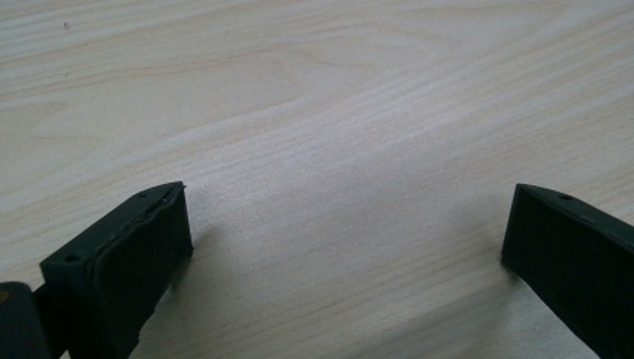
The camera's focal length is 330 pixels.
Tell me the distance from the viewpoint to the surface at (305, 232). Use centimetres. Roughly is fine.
About 10 cm.
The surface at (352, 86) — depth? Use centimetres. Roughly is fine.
About 13 cm from the camera.
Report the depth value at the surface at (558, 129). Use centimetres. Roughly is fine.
About 12 cm from the camera.
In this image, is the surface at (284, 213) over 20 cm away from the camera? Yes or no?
no
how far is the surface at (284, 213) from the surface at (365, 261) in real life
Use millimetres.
The distance is about 29 mm.
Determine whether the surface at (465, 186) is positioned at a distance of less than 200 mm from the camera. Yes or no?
yes
